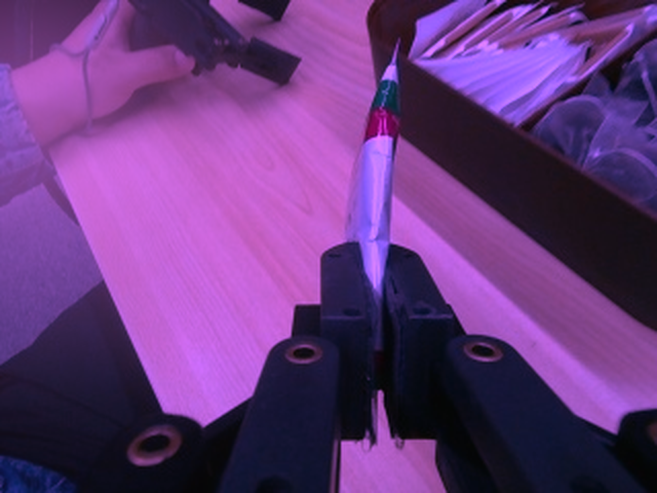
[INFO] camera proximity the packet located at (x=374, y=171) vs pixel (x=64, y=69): The packet located at (x=374, y=171)
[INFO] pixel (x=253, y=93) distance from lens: 342 millimetres
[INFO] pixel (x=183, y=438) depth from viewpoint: 56 millimetres
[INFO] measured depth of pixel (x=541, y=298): 214 millimetres
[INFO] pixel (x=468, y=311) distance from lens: 218 millimetres
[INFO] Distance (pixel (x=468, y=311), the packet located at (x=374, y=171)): 133 millimetres
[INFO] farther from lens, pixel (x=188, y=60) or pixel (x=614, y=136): Pixel (x=188, y=60)
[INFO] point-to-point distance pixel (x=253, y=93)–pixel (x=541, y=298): 250 millimetres
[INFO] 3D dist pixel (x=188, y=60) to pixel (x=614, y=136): 269 millimetres
